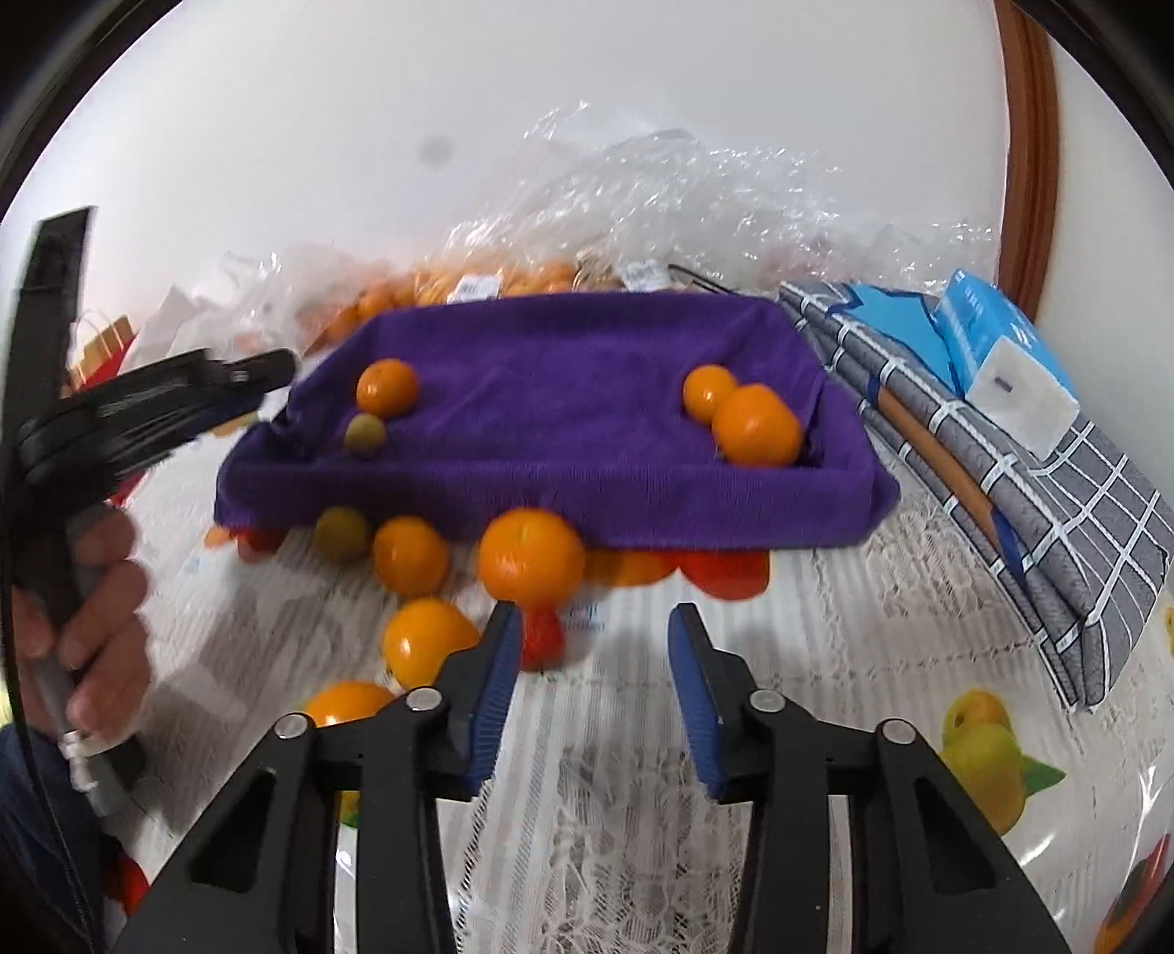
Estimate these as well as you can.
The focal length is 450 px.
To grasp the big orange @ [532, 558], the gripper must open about 0.04 m.
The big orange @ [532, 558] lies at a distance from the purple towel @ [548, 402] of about 0.14 m.
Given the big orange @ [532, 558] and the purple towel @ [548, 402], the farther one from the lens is the purple towel.
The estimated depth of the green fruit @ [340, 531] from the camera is 0.18 m.
